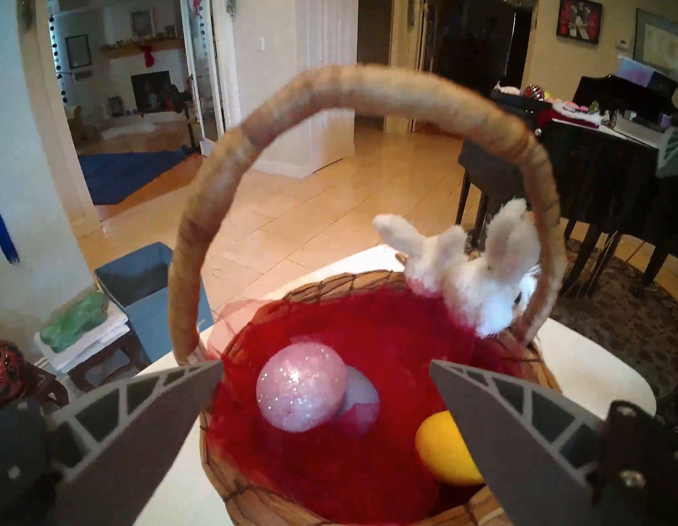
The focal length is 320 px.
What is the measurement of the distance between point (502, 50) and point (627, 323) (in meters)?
3.626

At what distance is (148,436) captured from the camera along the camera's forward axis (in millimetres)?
68

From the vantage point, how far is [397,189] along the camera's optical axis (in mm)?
2936

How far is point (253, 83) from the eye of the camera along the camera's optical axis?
111.68 inches

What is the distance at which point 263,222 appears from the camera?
93.12 inches

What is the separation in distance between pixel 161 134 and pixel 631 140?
5.122 metres

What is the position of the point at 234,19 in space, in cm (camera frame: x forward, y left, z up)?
(257.7, 89.7, 215.7)

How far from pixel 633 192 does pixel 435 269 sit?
982 millimetres

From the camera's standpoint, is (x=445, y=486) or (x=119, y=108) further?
(x=119, y=108)

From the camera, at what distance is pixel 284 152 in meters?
3.071

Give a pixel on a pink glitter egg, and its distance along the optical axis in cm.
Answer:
(300, 388), 13.9 cm

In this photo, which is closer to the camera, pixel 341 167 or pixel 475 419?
pixel 475 419

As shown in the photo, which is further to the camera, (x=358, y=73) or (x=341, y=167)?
(x=341, y=167)

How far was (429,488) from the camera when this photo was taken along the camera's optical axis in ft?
0.507

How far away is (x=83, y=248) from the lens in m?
2.021

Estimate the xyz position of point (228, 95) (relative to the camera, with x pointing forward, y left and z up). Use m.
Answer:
(2.958, 1.052, 1.618)

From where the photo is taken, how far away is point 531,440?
2.67 inches

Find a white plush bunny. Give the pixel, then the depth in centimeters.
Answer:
[476,278], 22.2 centimeters

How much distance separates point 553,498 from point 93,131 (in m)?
6.108
